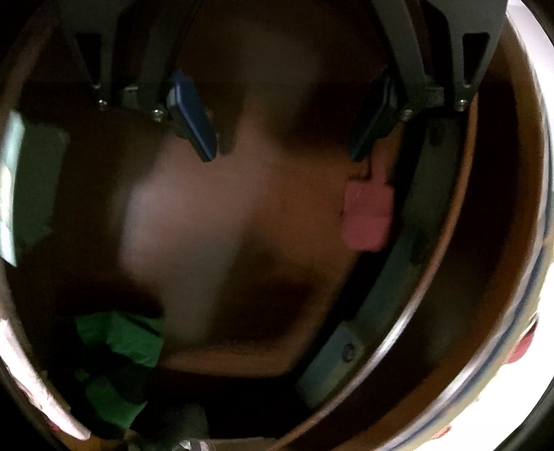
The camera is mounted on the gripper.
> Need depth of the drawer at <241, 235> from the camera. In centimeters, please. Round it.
Approx. 15 centimetres
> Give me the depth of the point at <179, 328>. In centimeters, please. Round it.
Approx. 15 centimetres
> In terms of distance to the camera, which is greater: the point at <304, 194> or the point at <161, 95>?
The point at <304, 194>
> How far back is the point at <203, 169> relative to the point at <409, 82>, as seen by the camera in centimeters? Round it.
Approx. 8 centimetres
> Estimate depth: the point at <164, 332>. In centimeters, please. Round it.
Approx. 14 centimetres
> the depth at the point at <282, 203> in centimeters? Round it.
Approx. 15 centimetres
